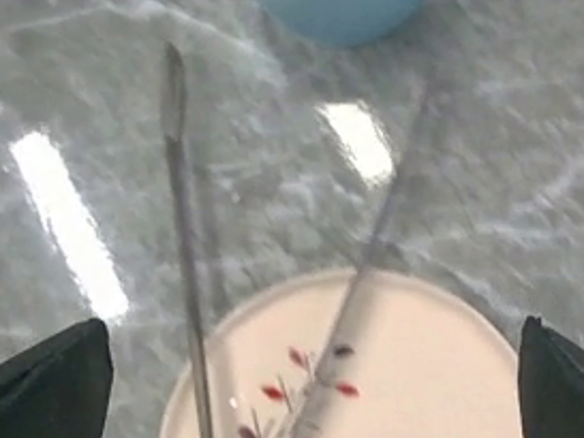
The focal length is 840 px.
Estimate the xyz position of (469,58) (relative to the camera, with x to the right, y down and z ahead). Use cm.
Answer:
(9.9, -8.9, 46.8)

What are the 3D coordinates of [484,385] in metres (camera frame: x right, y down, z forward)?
(0.103, 0.089, 0.443)

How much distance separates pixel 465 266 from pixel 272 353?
0.379ft

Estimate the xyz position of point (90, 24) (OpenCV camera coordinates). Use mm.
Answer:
(-114, -111, 489)

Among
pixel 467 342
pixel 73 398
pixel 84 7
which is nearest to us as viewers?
pixel 73 398

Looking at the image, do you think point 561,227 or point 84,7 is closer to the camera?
point 561,227

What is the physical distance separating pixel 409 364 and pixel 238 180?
13.8 centimetres

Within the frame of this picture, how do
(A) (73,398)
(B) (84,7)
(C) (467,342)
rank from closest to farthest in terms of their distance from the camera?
(A) (73,398) → (C) (467,342) → (B) (84,7)

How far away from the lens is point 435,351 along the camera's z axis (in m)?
0.447

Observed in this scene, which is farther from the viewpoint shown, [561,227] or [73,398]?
[561,227]

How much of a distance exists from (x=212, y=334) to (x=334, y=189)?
0.104 meters

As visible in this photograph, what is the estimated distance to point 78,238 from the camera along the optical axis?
1.570 ft

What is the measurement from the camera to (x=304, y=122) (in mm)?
473

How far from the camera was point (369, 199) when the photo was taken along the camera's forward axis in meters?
0.466

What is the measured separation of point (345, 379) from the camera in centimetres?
45.1

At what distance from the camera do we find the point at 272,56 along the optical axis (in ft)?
1.567

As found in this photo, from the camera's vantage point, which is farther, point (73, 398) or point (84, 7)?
point (84, 7)

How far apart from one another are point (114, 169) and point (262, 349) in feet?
0.430

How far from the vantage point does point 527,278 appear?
0.454 metres

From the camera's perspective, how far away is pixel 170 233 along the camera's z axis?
47.4 cm

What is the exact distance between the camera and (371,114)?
1.541 feet

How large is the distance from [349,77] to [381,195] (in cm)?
6.9

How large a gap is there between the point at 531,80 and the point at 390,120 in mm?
82
